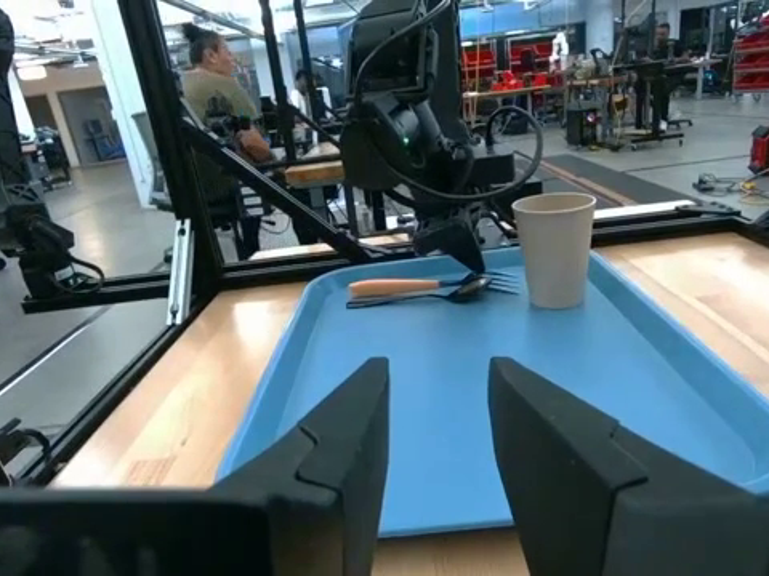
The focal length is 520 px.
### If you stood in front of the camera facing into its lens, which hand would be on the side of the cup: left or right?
left

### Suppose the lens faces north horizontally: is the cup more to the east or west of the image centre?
east

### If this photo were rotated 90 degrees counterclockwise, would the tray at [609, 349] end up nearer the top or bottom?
top

